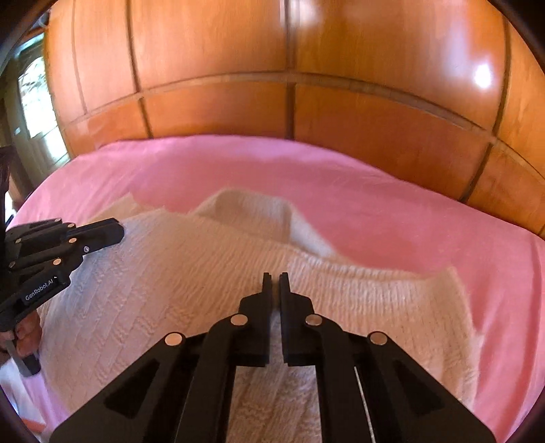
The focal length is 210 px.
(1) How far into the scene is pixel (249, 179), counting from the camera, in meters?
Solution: roughly 0.307 m
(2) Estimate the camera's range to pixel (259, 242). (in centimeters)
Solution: roughly 16.1 cm
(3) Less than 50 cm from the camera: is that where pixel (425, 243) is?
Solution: yes
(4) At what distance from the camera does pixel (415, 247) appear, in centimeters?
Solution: roughly 20.6 cm
